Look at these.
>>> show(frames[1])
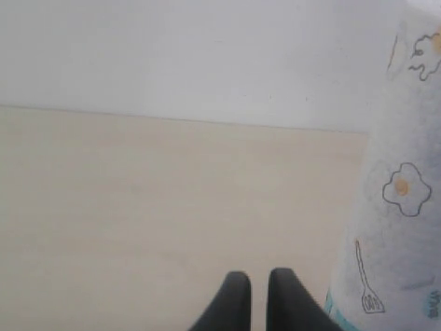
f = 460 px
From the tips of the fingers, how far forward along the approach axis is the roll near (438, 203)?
The roll near (438, 203): 8.8cm.
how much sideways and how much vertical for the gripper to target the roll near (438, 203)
Shift 7.7cm right and 0.0cm up.
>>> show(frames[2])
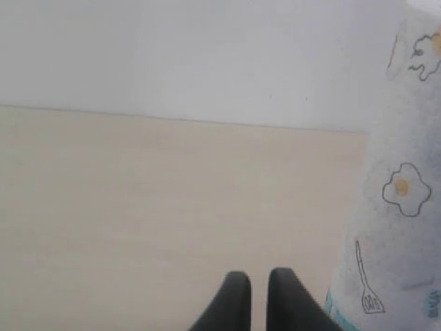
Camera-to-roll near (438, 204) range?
20.2cm, roughly.
